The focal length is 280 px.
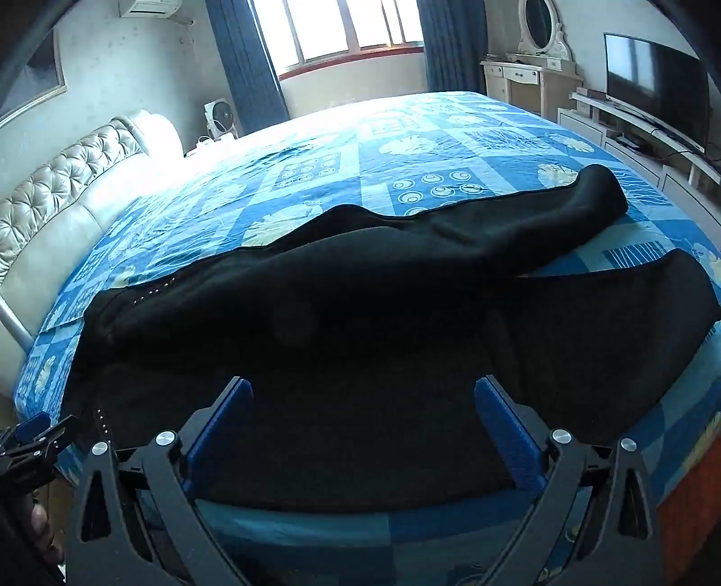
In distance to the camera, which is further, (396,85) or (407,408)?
(396,85)

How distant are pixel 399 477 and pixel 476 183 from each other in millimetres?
381

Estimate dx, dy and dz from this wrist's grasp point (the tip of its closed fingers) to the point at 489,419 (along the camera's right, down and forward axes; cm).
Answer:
(4.7, 0.9, -3.6)

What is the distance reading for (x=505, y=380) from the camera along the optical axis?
158 mm

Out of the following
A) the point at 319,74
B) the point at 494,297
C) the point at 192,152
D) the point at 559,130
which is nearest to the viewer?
the point at 494,297

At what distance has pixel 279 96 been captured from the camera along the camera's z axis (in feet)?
6.962

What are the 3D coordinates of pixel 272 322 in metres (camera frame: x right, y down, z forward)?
(-0.077, 0.017, 0.222)

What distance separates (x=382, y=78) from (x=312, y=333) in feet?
10.153

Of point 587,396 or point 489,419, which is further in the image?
point 587,396

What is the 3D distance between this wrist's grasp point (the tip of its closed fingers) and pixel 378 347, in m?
0.074

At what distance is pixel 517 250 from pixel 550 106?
7.470ft

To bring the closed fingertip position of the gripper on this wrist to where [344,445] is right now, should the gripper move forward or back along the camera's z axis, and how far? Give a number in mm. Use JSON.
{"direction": "forward", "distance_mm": 24}

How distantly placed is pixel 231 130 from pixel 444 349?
281.7 cm

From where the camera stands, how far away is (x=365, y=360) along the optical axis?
196mm

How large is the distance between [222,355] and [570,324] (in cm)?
29.3

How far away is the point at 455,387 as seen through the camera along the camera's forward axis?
16.8 cm

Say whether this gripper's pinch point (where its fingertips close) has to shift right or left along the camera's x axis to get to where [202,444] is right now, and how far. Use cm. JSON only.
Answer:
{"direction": "left", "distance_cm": 5.2}

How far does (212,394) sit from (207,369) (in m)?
0.030

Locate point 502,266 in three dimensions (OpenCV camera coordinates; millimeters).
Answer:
(110, -29, 203)

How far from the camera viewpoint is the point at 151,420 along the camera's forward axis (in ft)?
0.594

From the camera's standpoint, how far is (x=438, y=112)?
0.845 meters

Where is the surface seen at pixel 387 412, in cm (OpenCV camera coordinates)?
(1.4, 7.0, 16.6)

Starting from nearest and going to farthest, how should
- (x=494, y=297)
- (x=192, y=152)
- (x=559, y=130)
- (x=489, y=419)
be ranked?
(x=489, y=419)
(x=494, y=297)
(x=559, y=130)
(x=192, y=152)

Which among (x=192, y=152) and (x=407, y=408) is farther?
(x=192, y=152)

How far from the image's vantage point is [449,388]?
0.553 feet

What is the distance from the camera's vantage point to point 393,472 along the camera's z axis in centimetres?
13.6

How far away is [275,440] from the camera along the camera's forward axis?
6.36 inches
